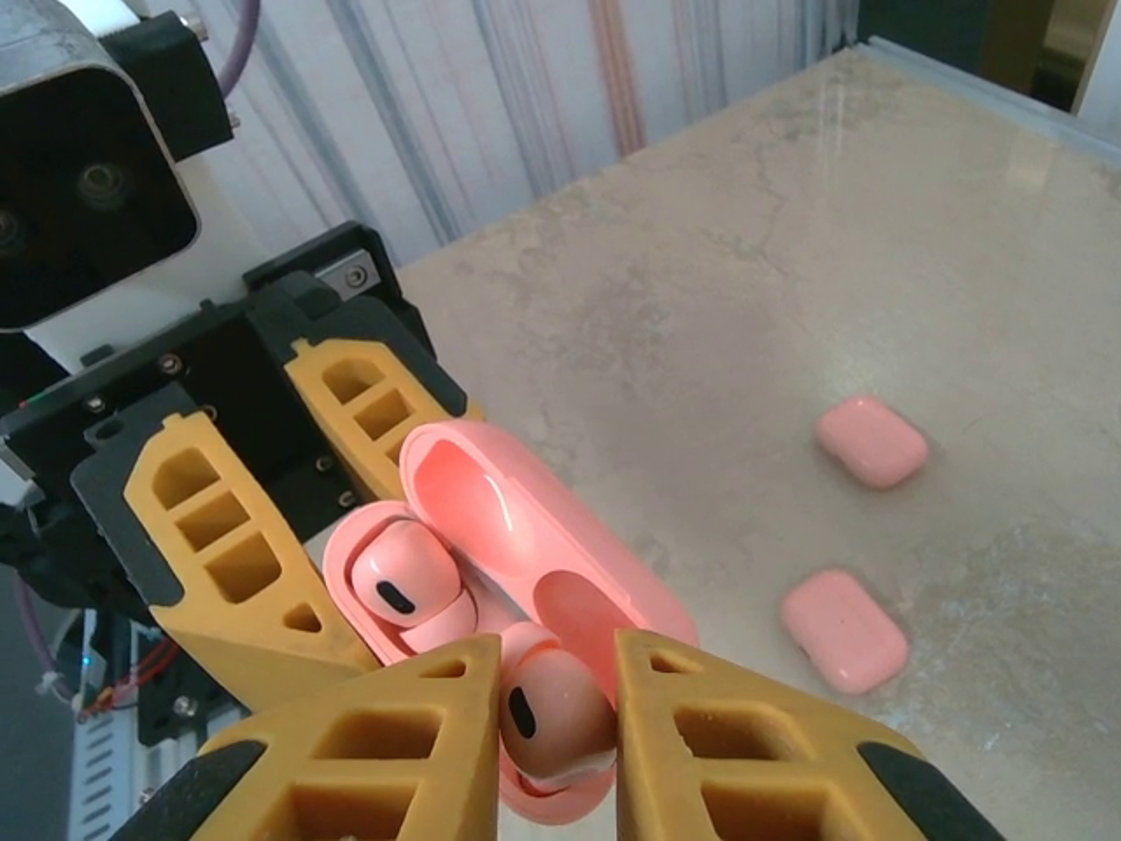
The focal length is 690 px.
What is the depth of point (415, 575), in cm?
10.5
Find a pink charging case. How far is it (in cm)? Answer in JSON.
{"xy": [535, 556], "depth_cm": 10.5}
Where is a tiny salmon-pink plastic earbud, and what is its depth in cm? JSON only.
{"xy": [554, 717], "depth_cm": 8.6}
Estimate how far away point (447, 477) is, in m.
0.113
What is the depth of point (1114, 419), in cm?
39.6
